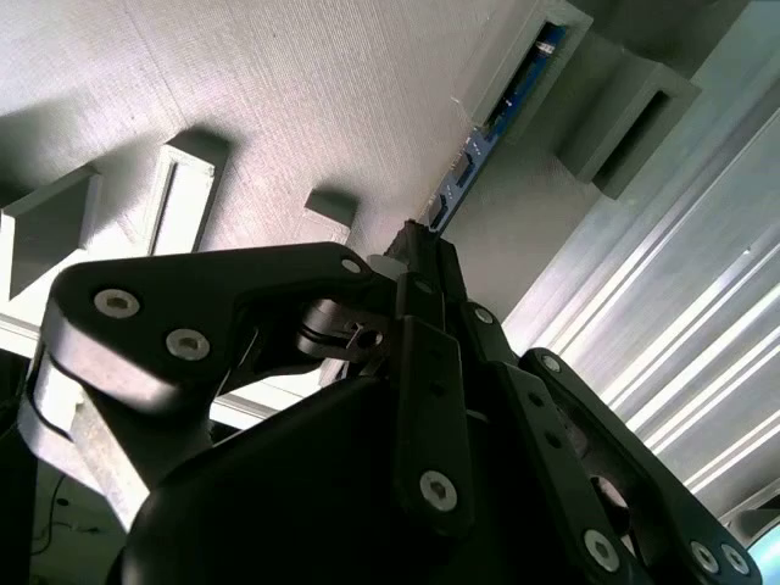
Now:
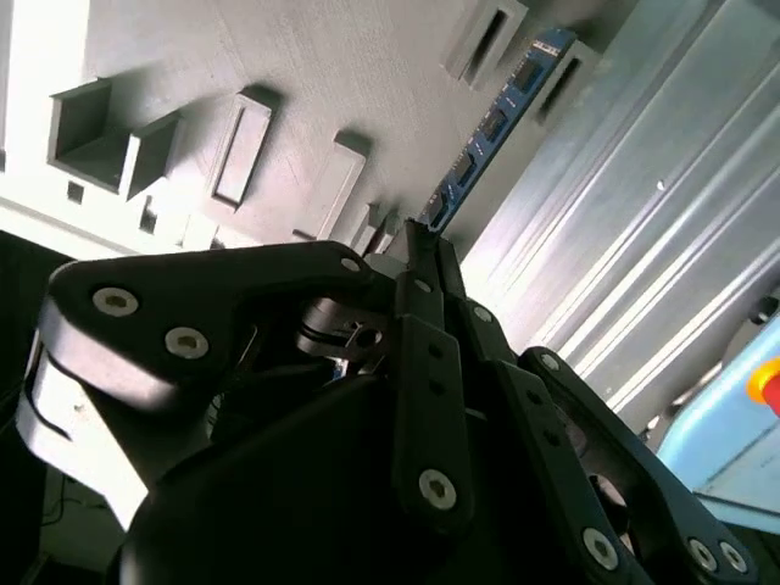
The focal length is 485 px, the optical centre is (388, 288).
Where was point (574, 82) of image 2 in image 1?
[655, 127]
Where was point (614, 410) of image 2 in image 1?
hidden
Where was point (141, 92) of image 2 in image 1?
[38, 139]
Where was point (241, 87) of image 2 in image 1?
[174, 132]
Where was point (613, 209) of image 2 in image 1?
[683, 281]
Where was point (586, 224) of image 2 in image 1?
[646, 301]
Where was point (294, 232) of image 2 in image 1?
hidden
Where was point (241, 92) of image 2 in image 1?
[173, 140]
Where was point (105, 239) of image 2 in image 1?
[18, 320]
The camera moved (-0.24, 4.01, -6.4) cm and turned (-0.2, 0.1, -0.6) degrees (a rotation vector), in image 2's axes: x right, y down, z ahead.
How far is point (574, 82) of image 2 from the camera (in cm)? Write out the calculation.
Match in image 1: (655, 127)
Lens distortion: small
Without the rotation = (655, 127) rotated by (0.2, -0.1, 0.6) degrees = (656, 128)
Disparity in x = 656 − 574 = 82 px
Pixels from centre = 656 − 388 = 268 px
Depth = (focal length × move right − pixels from centre × move ahead) / disparity = (485 × (-0.24) − 268 × (-6.4)) / 82 = (-116.4 − (-1715.2)) / 82 = 1598.8 / 82 = 19.5 cm
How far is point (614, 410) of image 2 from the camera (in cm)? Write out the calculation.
Match in image 1: hidden, so can't triangulate
Estimated depth ≈ 33.2 cm
